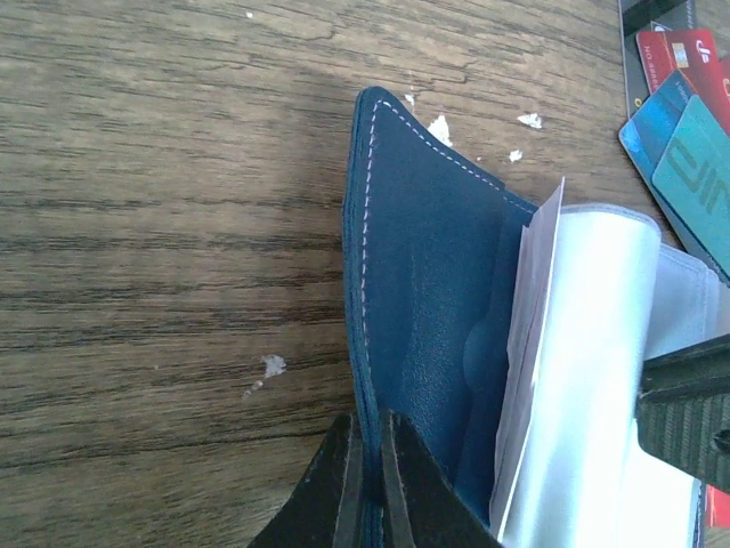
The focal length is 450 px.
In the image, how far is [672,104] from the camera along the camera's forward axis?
0.18 metres

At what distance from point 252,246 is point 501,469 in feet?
0.28

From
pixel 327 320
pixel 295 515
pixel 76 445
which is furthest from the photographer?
pixel 327 320

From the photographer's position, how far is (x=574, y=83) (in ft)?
0.53

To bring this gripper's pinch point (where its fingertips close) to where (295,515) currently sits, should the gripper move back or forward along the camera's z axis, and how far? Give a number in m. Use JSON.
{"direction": "back", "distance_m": 0.039}

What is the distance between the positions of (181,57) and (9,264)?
2.28 inches

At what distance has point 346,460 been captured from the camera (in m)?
0.07

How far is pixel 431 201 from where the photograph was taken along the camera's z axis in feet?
0.39

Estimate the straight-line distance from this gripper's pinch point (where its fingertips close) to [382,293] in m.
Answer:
0.03

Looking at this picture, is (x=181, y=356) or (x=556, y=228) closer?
(x=181, y=356)

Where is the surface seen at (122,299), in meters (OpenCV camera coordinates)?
(-0.052, 0.005, 0.093)

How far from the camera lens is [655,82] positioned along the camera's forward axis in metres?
0.18

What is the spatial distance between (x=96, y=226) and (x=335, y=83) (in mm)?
69

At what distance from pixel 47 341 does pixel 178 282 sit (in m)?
0.03

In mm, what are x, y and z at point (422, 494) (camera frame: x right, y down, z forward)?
(7, 29, 60)

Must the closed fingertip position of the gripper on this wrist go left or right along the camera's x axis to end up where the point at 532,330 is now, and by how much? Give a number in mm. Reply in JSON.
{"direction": "right", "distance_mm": 43}

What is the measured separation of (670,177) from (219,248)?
0.18 meters

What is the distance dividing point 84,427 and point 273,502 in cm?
4.3

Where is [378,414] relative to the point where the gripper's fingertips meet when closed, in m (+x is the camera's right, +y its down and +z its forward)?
(0.001, -0.008, -0.007)

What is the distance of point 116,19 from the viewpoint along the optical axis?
98 mm

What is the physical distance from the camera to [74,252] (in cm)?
9.0

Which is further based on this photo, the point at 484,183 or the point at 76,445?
the point at 484,183

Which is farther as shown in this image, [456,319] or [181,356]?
[456,319]

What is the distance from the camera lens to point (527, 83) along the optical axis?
152 mm

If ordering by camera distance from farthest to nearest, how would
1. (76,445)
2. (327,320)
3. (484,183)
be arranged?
(484,183)
(327,320)
(76,445)

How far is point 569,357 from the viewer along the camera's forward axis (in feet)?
0.38

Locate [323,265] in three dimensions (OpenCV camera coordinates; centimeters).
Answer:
(-1.2, -0.3, 11.4)
